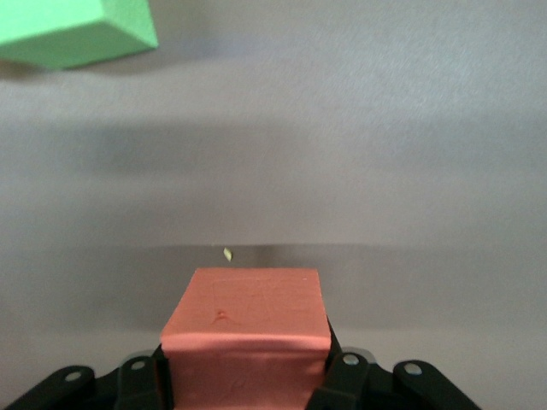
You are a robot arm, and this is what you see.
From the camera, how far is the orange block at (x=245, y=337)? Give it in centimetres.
11.7 centimetres
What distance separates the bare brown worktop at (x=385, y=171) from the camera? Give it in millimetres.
205 millimetres
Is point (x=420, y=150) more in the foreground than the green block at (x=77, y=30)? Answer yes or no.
no
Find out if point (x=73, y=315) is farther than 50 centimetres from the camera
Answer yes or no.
no
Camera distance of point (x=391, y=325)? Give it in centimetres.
23.5 centimetres
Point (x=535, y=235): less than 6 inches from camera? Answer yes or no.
no
